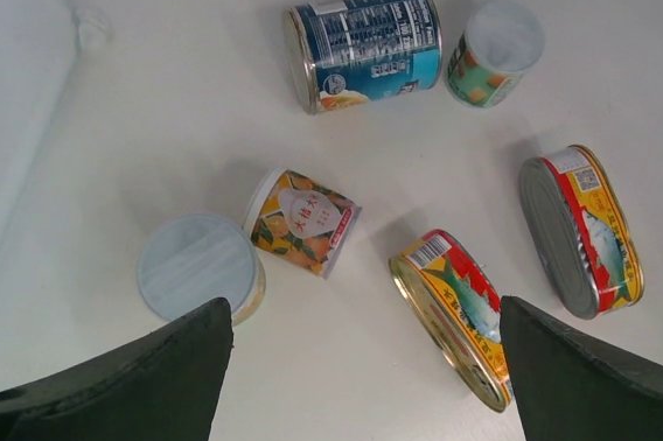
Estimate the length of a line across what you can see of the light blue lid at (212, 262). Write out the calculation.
True size ~ 7.2 cm
Edge pixels: (138, 273), (254, 257)
Size in pixels = sqrt((254 - 138)**2 + (273 - 257)**2) = 117 px
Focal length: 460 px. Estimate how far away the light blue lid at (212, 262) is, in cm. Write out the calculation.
Distance from the camera = focal length * true size / size in pixels = 460 * 7.2 / 117 = 28.3 cm
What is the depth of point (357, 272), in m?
0.390
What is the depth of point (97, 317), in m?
0.353
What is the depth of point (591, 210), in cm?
35.7
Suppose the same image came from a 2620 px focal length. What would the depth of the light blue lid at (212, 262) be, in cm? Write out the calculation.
Distance from the camera = focal length * true size / size in pixels = 2620 * 7.2 / 117 = 161.2 cm
